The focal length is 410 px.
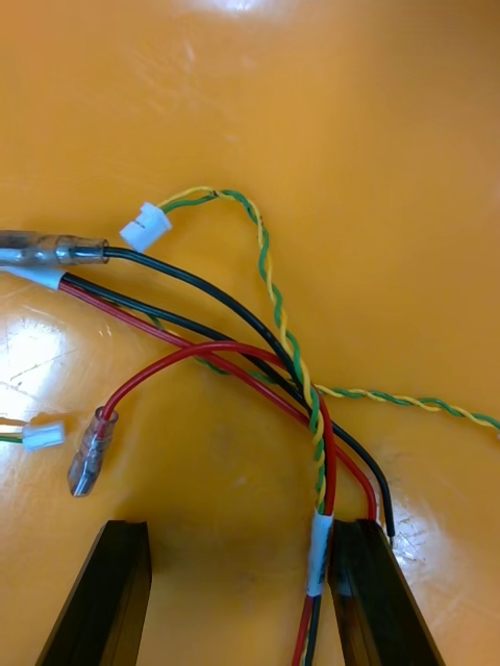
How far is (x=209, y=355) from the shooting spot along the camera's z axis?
0.293ft

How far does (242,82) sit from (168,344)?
5.6cm

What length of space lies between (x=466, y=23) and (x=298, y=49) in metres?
0.033

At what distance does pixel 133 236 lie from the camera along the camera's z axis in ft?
0.253

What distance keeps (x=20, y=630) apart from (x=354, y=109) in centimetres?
14.8

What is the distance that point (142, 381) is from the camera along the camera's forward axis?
0.297 ft

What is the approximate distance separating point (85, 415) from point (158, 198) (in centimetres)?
5.1

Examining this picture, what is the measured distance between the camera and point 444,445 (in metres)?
0.099

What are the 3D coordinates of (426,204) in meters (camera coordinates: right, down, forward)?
(0.039, -0.027, 0.087)

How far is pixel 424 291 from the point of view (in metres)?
0.091

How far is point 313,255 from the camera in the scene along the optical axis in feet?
0.289

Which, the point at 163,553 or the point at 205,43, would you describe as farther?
the point at 163,553

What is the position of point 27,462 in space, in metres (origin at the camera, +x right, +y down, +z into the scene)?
(-0.050, 0.031, 0.096)

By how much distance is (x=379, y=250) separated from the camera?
0.088 m

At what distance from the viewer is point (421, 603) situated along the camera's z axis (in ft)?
0.357

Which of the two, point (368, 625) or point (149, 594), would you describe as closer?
point (368, 625)

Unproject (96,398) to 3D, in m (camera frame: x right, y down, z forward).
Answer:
(-0.033, 0.015, 0.093)

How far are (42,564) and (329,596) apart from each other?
0.074m

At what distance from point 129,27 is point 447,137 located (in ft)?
0.219

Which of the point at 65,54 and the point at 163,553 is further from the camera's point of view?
the point at 163,553

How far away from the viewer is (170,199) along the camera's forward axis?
3.26 inches
